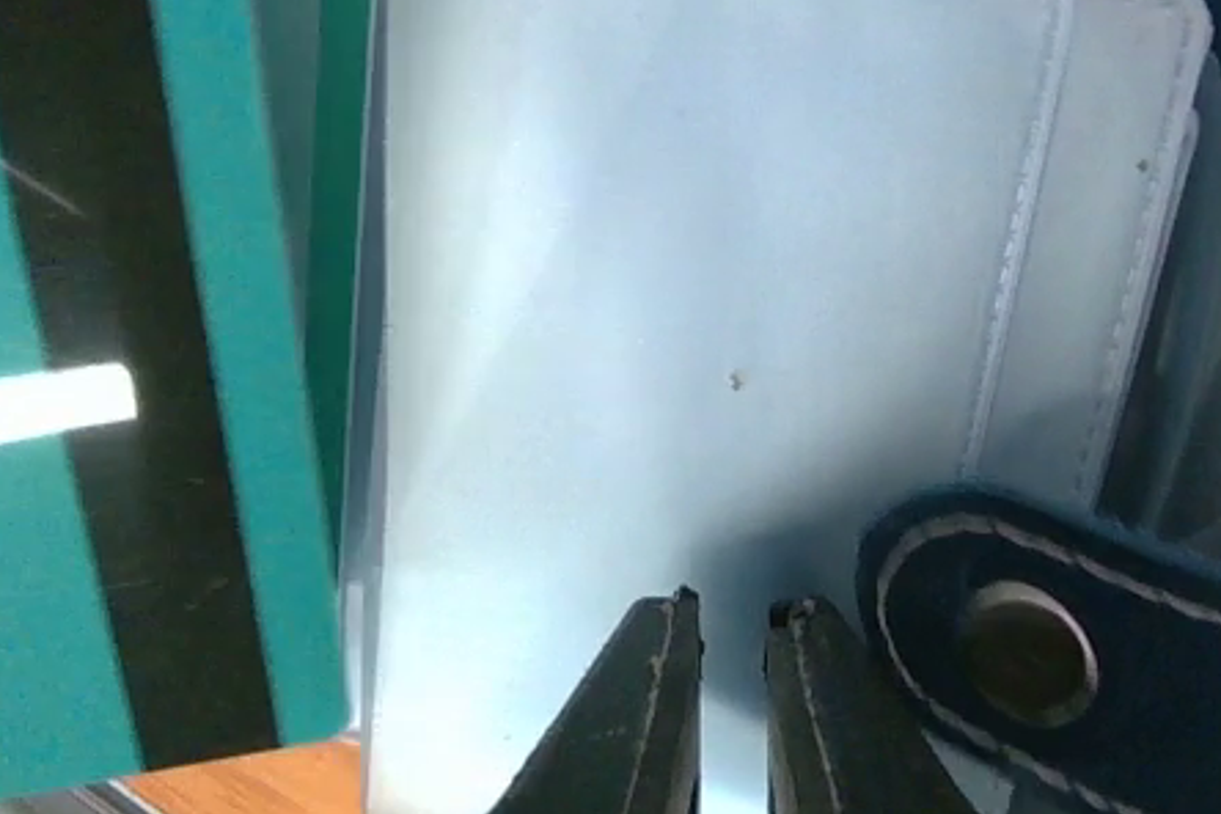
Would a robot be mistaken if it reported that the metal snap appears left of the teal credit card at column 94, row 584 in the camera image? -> yes
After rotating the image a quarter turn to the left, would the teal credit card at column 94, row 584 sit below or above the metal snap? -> below
